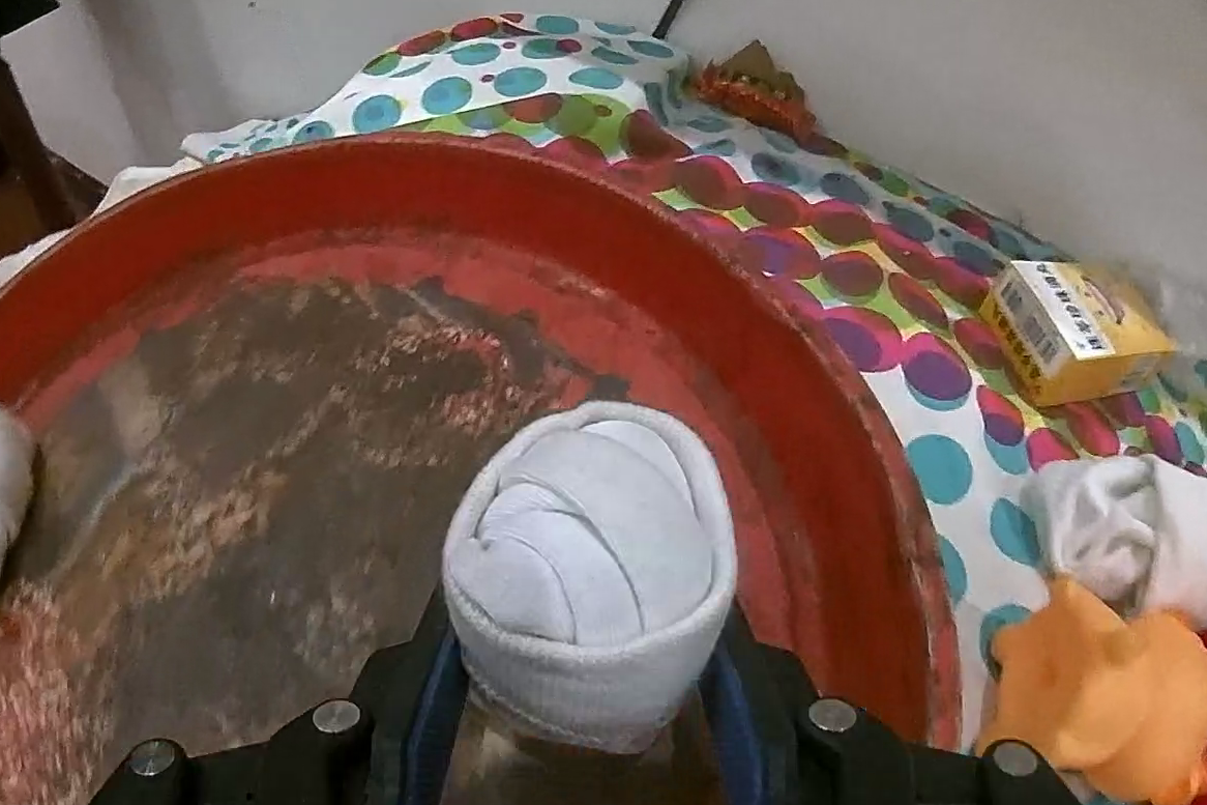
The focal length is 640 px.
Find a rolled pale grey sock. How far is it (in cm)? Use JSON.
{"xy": [591, 558], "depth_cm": 8.5}
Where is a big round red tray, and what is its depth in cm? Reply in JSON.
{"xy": [855, 393], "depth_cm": 14.5}
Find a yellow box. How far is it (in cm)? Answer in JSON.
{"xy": [1078, 331], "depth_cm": 17.9}
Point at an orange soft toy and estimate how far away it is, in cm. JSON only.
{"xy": [1104, 688], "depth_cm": 9.6}
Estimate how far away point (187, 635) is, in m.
0.137
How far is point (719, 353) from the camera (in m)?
0.181
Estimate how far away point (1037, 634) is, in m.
0.123
